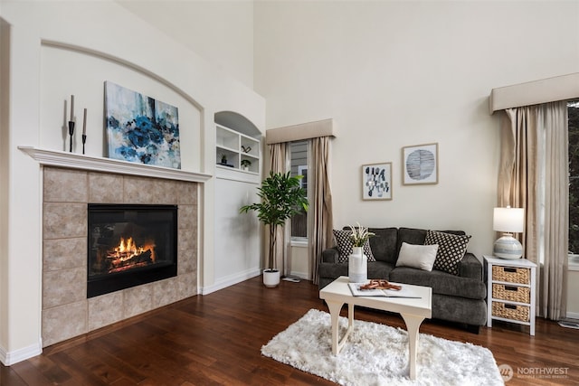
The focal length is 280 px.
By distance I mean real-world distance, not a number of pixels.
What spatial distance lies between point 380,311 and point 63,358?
3050 mm

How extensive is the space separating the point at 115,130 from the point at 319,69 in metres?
3.28

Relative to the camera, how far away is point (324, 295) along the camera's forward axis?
2291 mm

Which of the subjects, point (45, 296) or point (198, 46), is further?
point (198, 46)

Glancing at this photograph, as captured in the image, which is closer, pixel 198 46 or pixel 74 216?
pixel 74 216

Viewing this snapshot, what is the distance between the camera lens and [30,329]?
90.0 inches

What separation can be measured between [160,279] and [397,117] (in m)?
3.85

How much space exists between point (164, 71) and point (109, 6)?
769 mm

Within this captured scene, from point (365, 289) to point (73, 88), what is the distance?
3269 mm

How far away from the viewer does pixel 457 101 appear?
367 cm

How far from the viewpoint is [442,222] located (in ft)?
12.3

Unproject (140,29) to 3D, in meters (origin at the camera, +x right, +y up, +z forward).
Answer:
(-1.69, 1.86, 3.17)

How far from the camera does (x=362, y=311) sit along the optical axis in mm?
3295

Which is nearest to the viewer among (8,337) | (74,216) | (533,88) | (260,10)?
(8,337)

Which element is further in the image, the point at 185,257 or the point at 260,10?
the point at 260,10

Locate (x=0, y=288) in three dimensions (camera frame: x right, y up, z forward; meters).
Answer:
(-2.34, -0.78, 2.26)

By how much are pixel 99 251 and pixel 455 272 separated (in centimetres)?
374

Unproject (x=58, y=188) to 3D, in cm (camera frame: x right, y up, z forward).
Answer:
(-207, 4, 250)

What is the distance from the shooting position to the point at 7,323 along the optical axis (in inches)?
86.2

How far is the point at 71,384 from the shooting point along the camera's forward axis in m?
1.92

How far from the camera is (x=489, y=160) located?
11.4 feet

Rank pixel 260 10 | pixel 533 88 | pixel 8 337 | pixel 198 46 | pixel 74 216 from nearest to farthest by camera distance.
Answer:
pixel 8 337 → pixel 74 216 → pixel 533 88 → pixel 198 46 → pixel 260 10

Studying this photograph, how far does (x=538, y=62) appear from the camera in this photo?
10.7 feet
